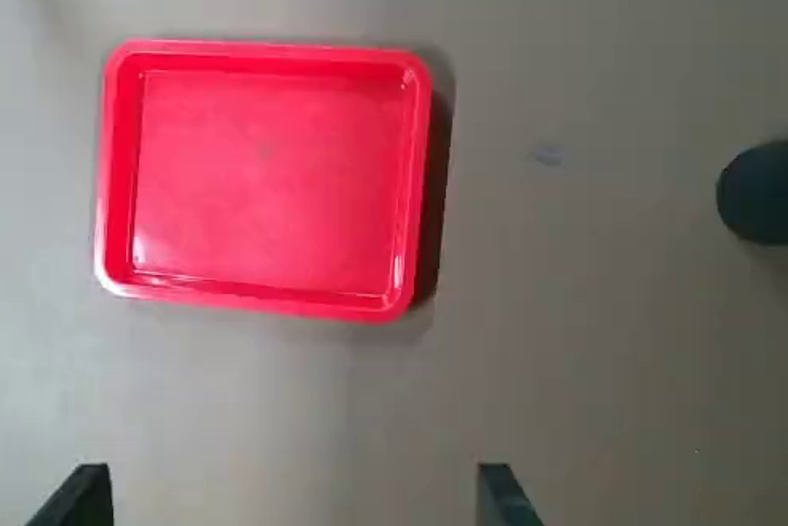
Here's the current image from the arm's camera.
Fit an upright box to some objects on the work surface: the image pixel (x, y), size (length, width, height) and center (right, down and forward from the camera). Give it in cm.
1. red plastic tray: [274, 178]; [32.8, 26.1, 3.1]; [-13.7, -8.6, 61.9] cm

